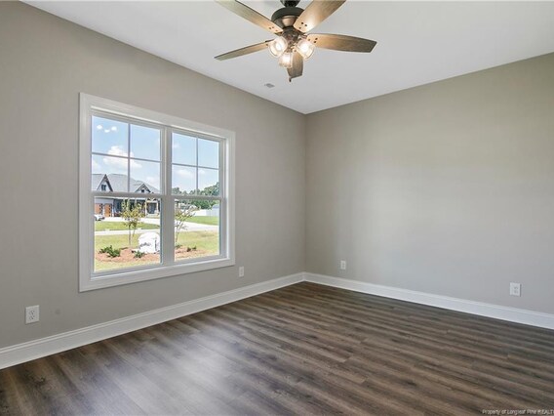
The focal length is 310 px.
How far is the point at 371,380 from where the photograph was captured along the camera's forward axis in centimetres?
223

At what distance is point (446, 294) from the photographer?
152 inches

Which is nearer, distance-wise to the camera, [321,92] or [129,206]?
[129,206]

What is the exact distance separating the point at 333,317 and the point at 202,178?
2299 mm

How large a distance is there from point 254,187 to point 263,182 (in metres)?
0.21

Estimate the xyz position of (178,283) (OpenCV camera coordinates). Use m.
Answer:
(-1.14, 0.87, 3.54)

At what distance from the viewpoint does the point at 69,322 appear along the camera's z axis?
2703mm

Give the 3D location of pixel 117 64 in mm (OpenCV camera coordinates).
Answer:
(-1559, -1397, 3013)

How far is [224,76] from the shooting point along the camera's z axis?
3.81 m

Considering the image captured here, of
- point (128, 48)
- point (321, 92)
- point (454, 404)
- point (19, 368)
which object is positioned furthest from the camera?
point (321, 92)

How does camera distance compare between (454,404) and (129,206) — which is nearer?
(454,404)

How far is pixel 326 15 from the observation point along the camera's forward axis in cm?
205

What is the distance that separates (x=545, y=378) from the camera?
7.40ft

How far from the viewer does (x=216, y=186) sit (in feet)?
13.4

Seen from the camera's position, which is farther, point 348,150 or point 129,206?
point 348,150

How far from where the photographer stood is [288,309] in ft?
12.4

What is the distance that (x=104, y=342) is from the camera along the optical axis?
9.27 ft

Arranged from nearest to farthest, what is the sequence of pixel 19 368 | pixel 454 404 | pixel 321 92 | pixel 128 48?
pixel 454 404, pixel 19 368, pixel 128 48, pixel 321 92

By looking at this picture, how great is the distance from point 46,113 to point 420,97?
415 centimetres

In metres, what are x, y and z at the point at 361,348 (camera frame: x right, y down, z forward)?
(0.75, 1.24, 2.74)

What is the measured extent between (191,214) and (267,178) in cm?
136

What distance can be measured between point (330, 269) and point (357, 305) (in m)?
1.08

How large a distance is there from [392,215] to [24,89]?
13.8ft
